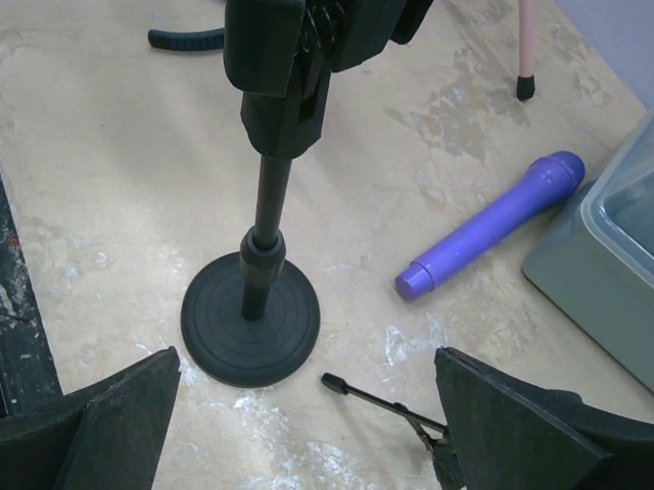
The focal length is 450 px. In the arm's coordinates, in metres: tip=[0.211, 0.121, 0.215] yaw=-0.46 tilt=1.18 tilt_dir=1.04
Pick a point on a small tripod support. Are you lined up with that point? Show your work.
Small tripod support: at (294, 40)
Going straight down, the gripper lands at: (260, 414)
Offset right in the picture ~ -0.016 m (measured in the arm's xy plane; from this camera angle, the point appears right of the landing spot)
Offset up in the picture ~ 0.048 m
Picture right, in the arm's axes = (cos(yaw), sin(yaw)) = (cos(-0.46), sin(-0.46)) = (0.896, -0.444)
Picture up, in the arm's axes = (-sin(yaw), cos(yaw)) = (0.444, 0.896)
Move = offset right * picture right + offset up * picture up = -0.016 * (0.896, -0.444) + 0.048 * (0.444, 0.896) = (0.007, 0.050) m
Target = tip + move = (0.211, 0.121) + (0.007, 0.050) = (0.218, 0.171) m
Length of the move = sqrt(0.007**2 + 0.050**2) = 0.050 m
Lined up (within 0.02 m)? 0.050 >= 0.02, so no
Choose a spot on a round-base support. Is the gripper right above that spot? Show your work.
Round-base support: at (249, 352)
Going straight down, the gripper lands at: (260, 414)
Offset right in the picture ~ -0.010 m
Offset up in the picture ~ 0.043 m
Picture right, in the arm's axes = (cos(yaw), sin(yaw)) = (cos(-0.46), sin(-0.46)) = (0.896, -0.444)
Picture up, in the arm's axes = (-sin(yaw), cos(yaw)) = (0.444, 0.896)
Move = offset right * picture right + offset up * picture up = -0.010 * (0.896, -0.444) + 0.043 * (0.444, 0.896) = (0.010, 0.043) m
Target = tip + move = (0.211, 0.121) + (0.010, 0.043) = (0.221, 0.164) m
Length of the move = sqrt(0.010**2 + 0.043**2) = 0.044 m
Lined up (within 0.02 m)? 0.044 >= 0.02, so no
